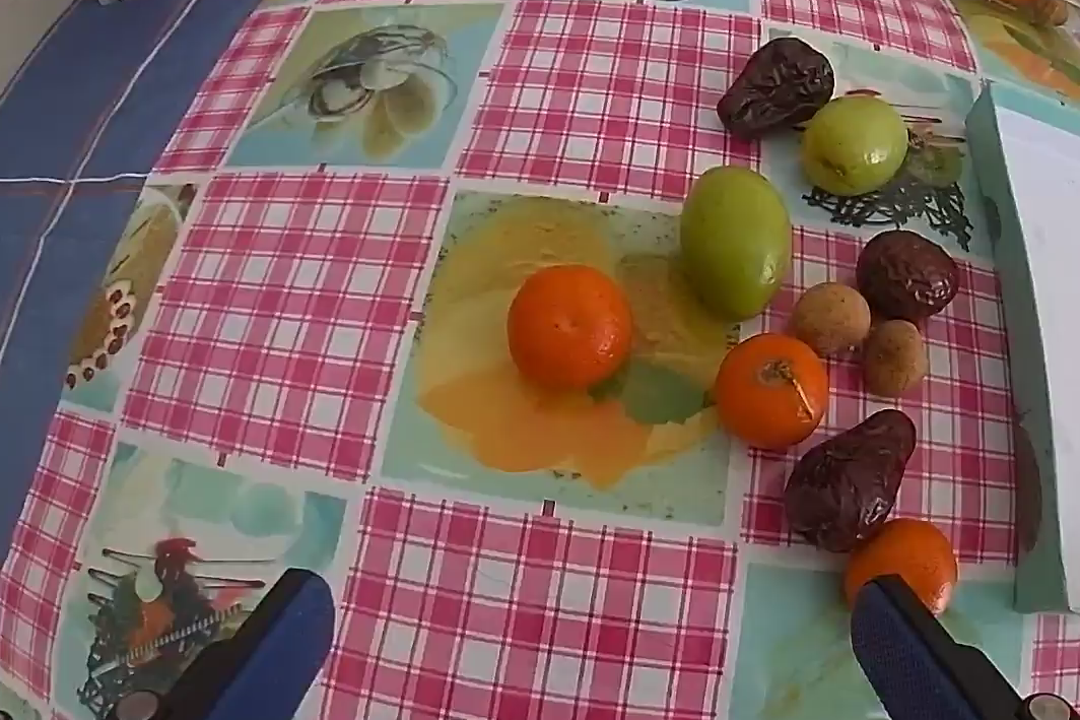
Give your best guess for how wide the orange at column 567, row 315 is. Answer: 0.038 meters
need distance the dark wrinkled fruit at column 844, row 484 to the orange at column 567, row 315 Answer: 0.094 meters
what depth is the orange at column 567, row 315 at Answer: 0.183 meters
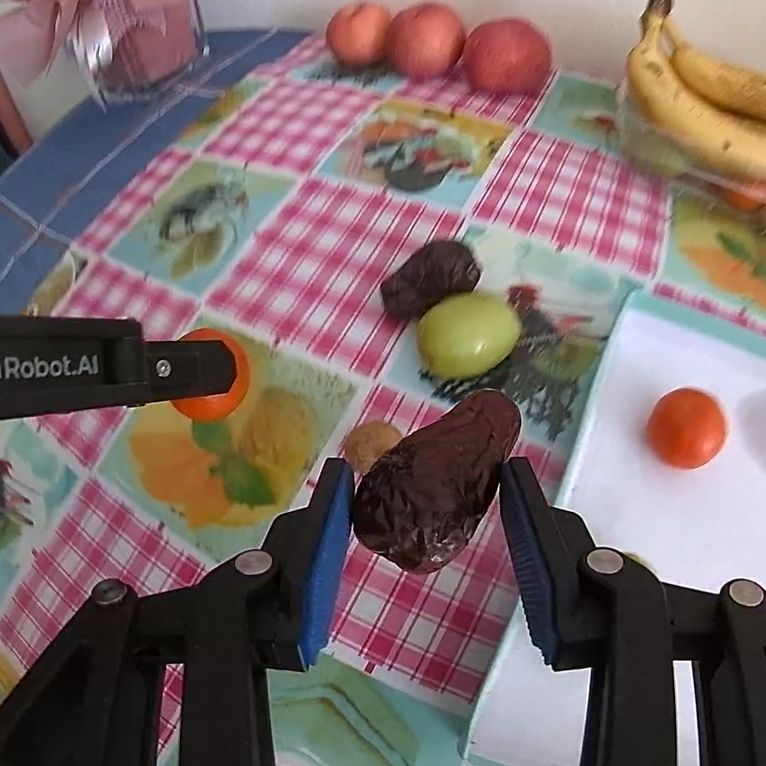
Give your best guess for how wide the wrinkled dark brown fruit at column 422, row 501 is. Answer: 0.028 meters
need distance the green fruit at column 470, row 333 to the wrinkled dark brown fruit at column 422, row 501 Answer: 0.123 meters
what depth is the green fruit at column 470, row 333 at Answer: 0.222 meters
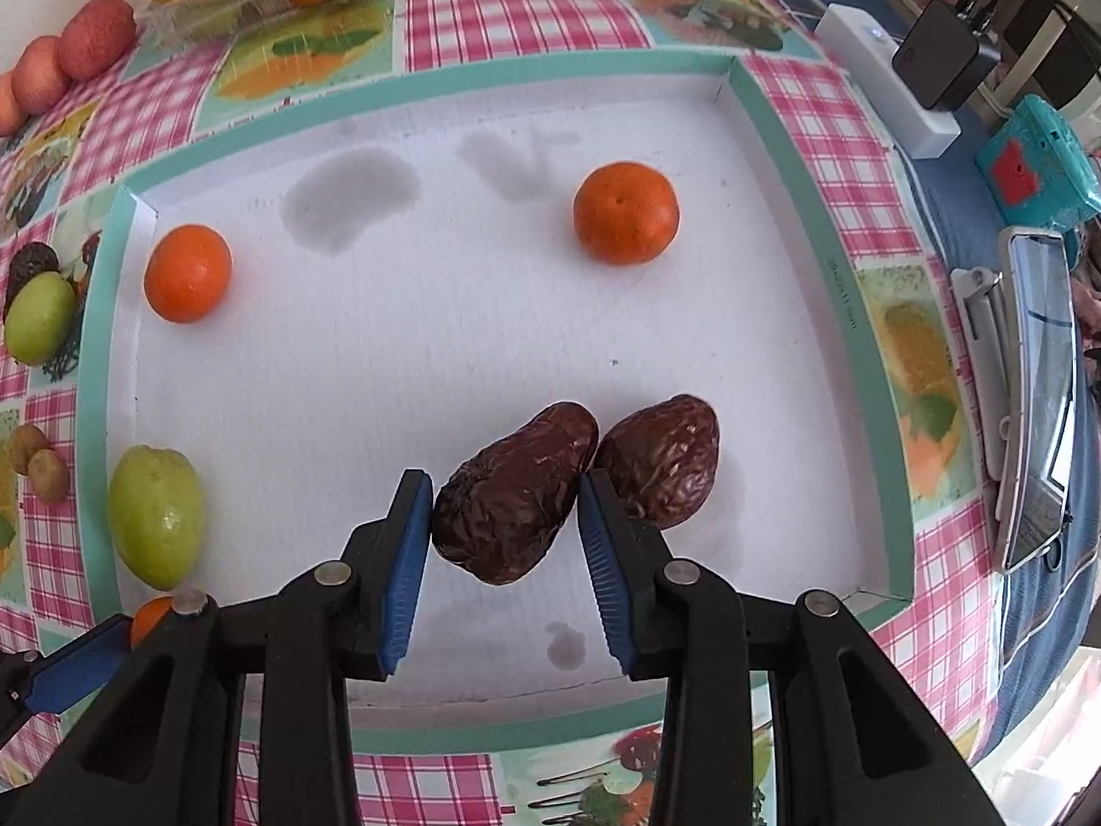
need distance the wrinkled dark brown fruit at column 500, row 512 to the green fruit at column 156, row 512 Answer: 0.111 meters
what depth is the wrinkled dark brown fruit at column 500, row 512 at Answer: 0.107 meters
